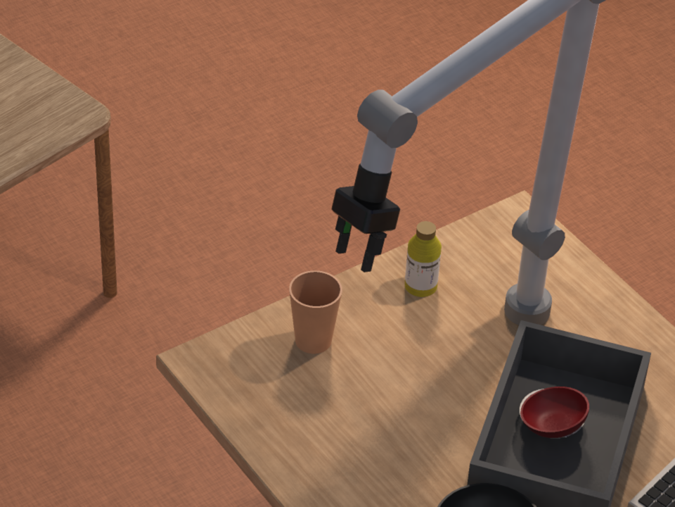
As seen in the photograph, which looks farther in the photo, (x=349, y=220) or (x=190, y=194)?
(x=190, y=194)

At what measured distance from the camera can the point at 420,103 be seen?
2625 mm

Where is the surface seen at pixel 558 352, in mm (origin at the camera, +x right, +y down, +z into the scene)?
(334, 149, 3009)

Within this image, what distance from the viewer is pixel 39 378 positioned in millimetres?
3831

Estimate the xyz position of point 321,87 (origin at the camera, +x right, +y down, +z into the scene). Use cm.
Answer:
(-3.6, -37.5, 451.1)

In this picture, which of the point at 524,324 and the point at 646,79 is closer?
the point at 524,324

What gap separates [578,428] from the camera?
287.8 cm

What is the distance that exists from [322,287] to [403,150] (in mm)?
1376

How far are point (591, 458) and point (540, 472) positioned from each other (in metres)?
0.083

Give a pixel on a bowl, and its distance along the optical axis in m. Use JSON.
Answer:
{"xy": [555, 411], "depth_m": 2.941}

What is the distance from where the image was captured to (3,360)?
3.862m

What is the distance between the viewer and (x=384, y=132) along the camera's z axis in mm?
2603

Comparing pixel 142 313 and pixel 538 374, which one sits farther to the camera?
pixel 142 313

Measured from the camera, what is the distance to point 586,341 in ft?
9.766

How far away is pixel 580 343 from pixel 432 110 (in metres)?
1.560

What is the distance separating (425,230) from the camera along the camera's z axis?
3068 mm

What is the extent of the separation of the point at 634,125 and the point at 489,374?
157.0 cm

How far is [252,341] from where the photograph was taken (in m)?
3.054

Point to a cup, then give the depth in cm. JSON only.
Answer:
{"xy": [314, 309], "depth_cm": 295.8}
